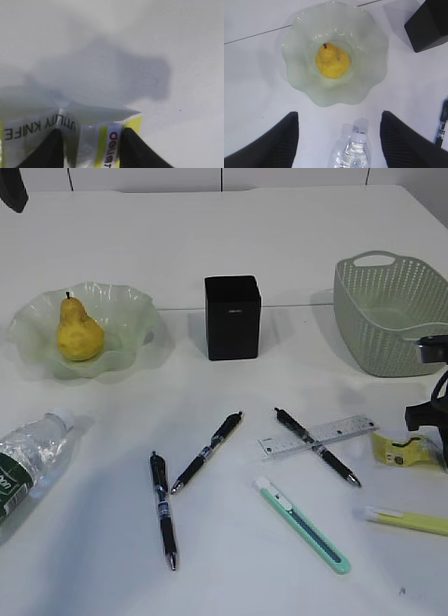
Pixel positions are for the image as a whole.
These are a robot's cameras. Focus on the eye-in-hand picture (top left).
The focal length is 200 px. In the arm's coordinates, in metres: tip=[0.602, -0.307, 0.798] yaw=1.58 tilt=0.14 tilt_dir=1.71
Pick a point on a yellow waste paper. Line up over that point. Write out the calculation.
Yellow waste paper: at (102, 149)
Spot straight below the gripper: (90, 134)
Error right in the picture ≈ 0.005 m
Error up in the picture ≈ -0.002 m
Picture right, in the arm's axes = (cos(yaw), sin(yaw)) = (cos(1.58), sin(1.58)) = (-0.009, 1.000)
Picture up, in the arm's axes = (-sin(yaw), cos(yaw)) = (-1.000, -0.009)
Move = error right × picture right + error up × picture up = 0.005 × (-0.009, 1.000) + (-0.002) × (-1.000, -0.009) = (0.002, 0.005) m
Goal = tip + move = (0.602, -0.307) + (0.002, 0.005) = (0.604, -0.302) m
Length of the move = √(0.002² + 0.005²) = 0.005 m
Lined up already (within 0.02 m)? 0.005 < 0.02, so yes
